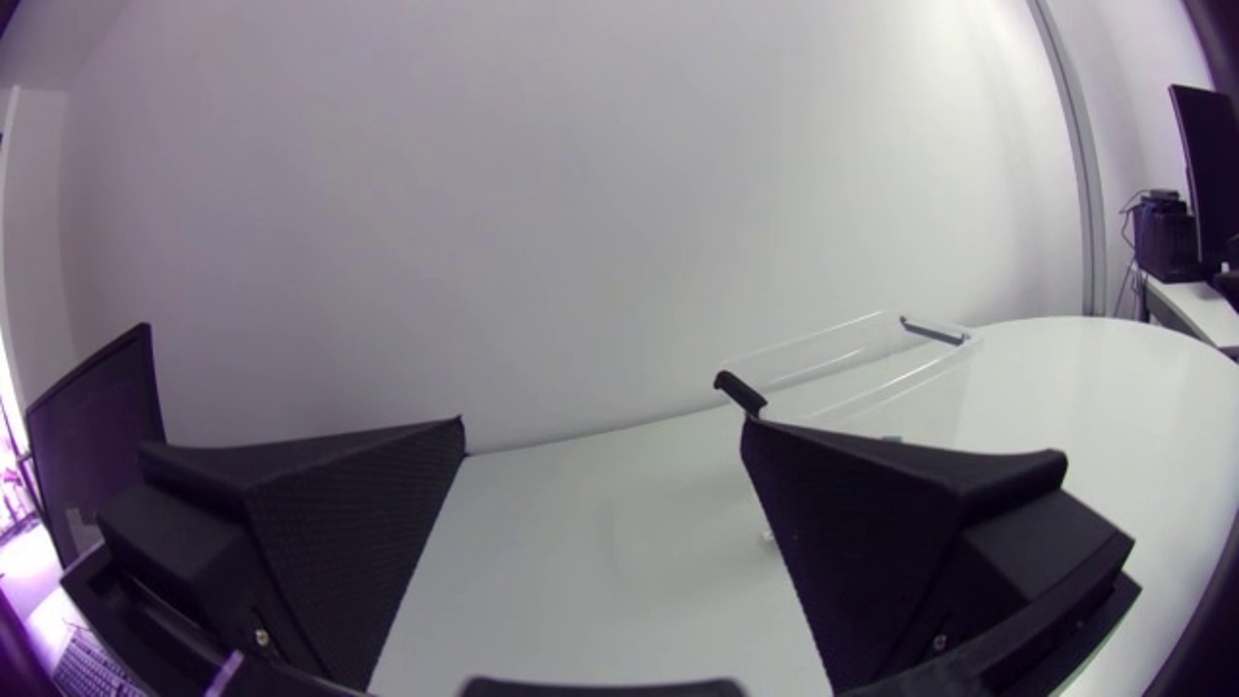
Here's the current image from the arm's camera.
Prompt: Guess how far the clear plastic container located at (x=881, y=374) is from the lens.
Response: 526 millimetres.

